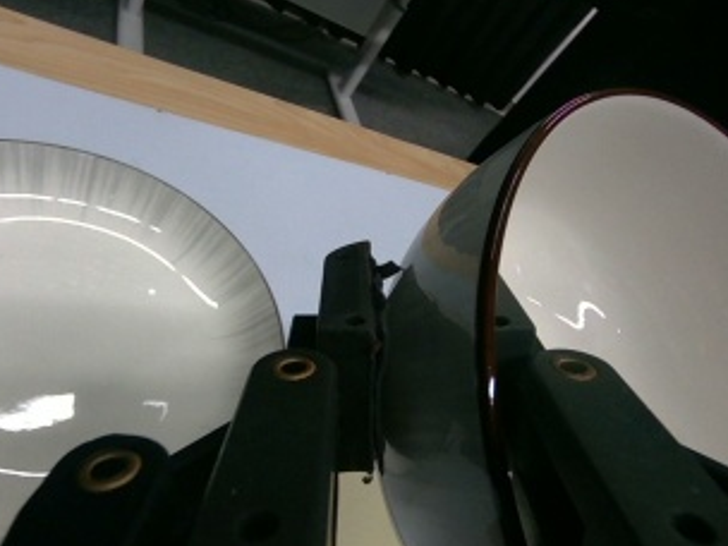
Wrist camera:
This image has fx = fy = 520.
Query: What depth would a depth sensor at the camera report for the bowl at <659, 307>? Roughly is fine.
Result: 18 cm
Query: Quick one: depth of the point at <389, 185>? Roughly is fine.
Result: 45 cm
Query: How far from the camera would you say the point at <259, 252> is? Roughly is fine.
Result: 31 cm
